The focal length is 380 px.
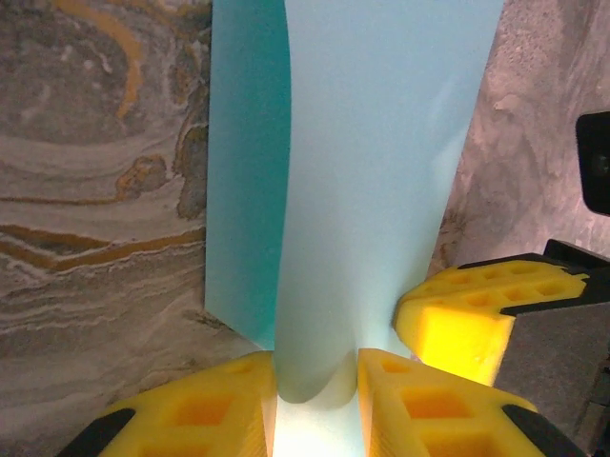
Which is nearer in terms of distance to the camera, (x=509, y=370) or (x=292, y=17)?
(x=292, y=17)

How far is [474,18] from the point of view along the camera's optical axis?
0.117 m

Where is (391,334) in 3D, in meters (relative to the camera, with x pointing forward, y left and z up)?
(0.143, -0.031, -0.040)

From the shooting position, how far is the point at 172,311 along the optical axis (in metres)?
0.080

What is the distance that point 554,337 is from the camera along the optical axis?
0.380 ft

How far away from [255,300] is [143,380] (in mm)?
30

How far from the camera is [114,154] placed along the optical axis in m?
0.064

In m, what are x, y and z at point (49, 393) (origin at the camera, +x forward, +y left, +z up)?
(0.068, 0.048, -0.030)

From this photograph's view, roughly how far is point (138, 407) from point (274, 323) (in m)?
0.037

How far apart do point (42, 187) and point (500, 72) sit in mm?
155

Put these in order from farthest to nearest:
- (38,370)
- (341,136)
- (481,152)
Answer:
(481,152) → (341,136) → (38,370)

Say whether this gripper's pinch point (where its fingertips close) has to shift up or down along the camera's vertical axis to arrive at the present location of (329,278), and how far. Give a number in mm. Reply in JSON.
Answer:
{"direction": "up", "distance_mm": 21}

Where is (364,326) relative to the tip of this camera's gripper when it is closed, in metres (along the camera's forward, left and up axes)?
(0.029, -0.017, 0.003)

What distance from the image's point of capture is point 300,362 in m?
0.098

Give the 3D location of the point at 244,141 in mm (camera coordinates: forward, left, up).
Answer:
(76, 13, 18)

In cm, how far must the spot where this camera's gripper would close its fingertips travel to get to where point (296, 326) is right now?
1.2

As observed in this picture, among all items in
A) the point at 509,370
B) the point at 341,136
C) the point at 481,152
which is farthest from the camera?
the point at 481,152

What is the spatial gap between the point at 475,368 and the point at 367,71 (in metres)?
0.098

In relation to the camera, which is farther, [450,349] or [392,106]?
[450,349]

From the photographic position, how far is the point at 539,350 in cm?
11.7

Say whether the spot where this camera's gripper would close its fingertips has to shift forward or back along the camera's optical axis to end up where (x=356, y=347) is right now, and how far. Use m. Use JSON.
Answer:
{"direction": "forward", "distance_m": 0.027}

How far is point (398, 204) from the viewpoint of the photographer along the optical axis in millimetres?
119

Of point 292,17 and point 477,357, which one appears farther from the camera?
point 477,357

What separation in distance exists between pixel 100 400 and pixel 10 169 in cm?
4.8

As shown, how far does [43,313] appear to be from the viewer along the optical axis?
0.208 ft

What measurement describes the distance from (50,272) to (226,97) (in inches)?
1.73

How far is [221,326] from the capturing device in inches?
3.56
